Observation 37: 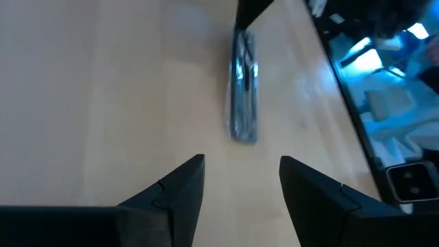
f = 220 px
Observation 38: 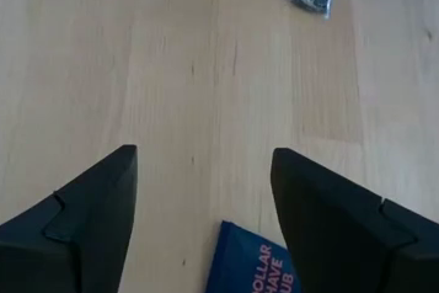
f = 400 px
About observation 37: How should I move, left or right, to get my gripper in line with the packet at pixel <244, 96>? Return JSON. {"estimate": "right"}
